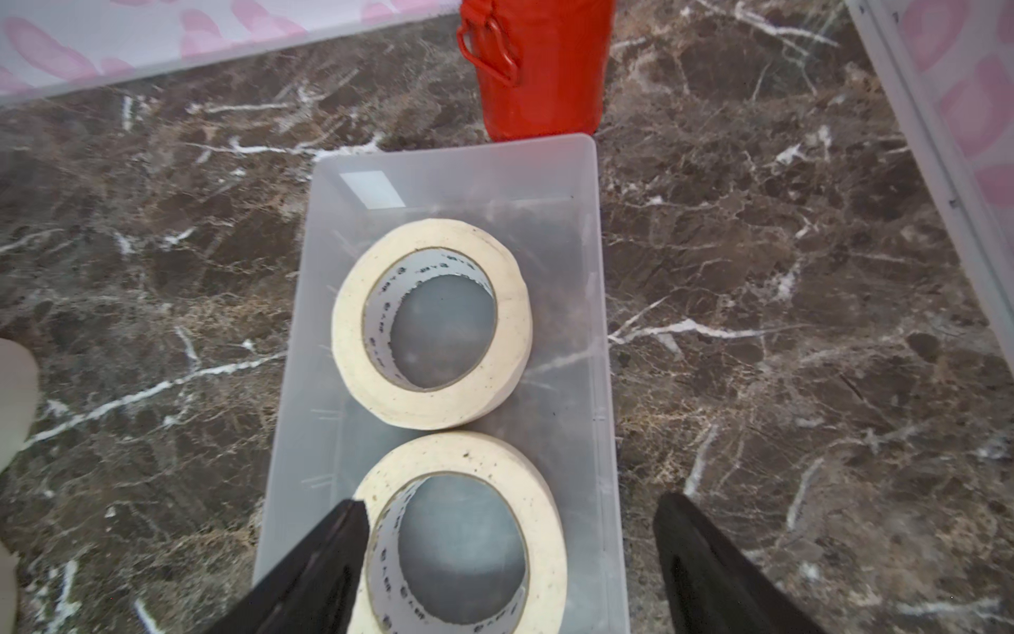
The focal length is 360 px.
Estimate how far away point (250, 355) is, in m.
0.255
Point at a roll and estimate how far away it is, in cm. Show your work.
Location: (434, 247)
Endpoints: (414, 222), (446, 428)
Apparent size = √((446 − 414)² + (428 − 222)²) = 208 px
True size ≈ 11.6 cm
Distance from the camera = focal length × true size / apparent size = 360 × 11.6 / 208 = 20.1 cm
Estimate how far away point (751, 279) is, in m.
0.229
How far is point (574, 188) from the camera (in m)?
0.249
